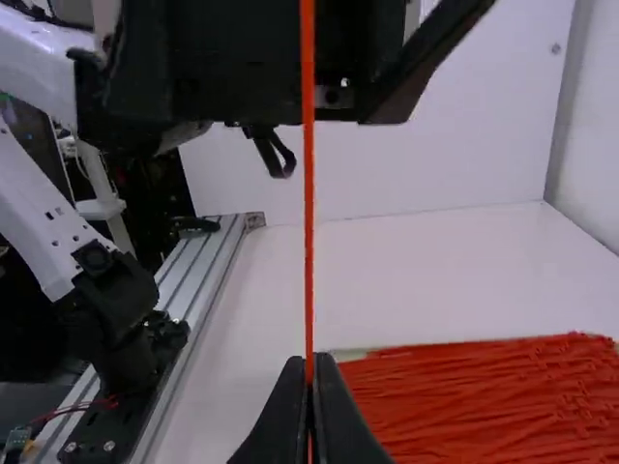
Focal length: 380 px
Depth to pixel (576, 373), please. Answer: 41.2 centimeters
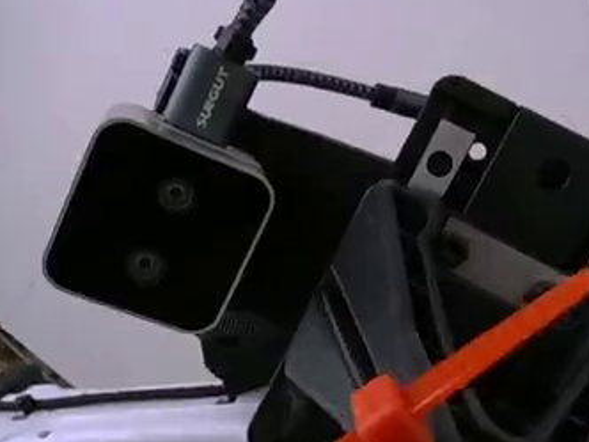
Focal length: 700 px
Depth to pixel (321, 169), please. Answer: 16.7 centimeters
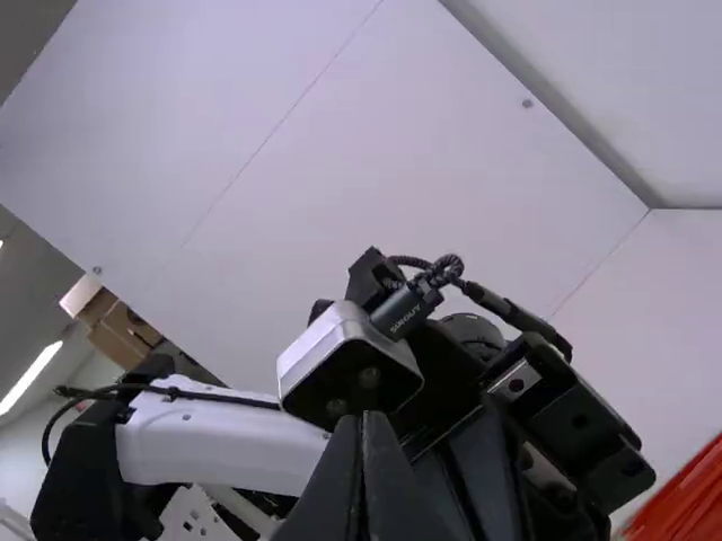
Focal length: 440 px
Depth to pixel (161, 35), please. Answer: 73.4 centimeters
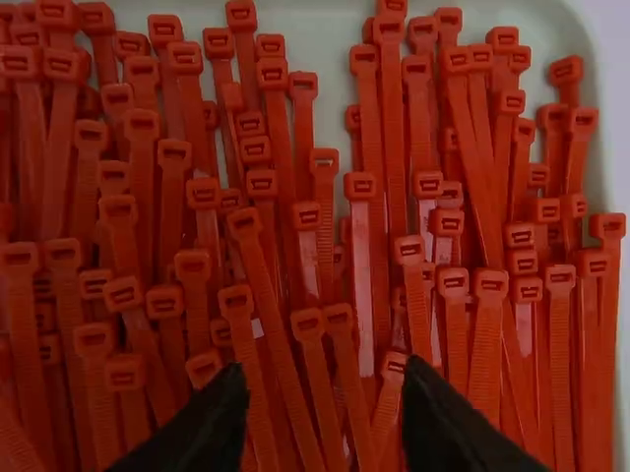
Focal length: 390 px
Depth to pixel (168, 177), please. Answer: 11.0 centimeters
